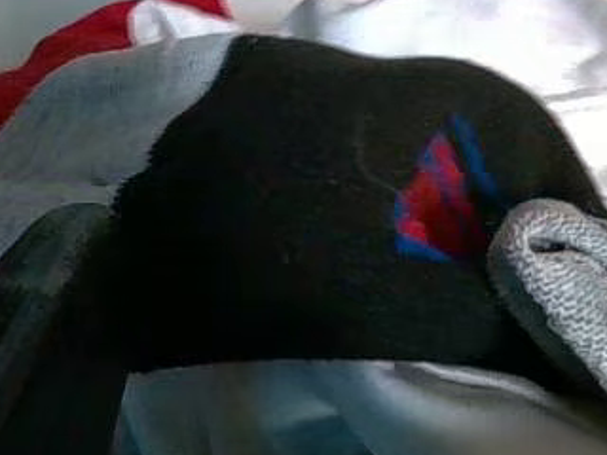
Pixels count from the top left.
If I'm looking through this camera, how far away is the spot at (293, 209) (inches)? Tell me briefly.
Approximately 3.5 inches.
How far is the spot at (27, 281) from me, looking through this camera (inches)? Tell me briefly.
3.0 inches or so.
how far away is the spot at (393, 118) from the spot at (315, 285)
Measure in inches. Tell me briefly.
~1.0 inches
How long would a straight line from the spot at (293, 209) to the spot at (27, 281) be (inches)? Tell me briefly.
I get 1.2 inches.
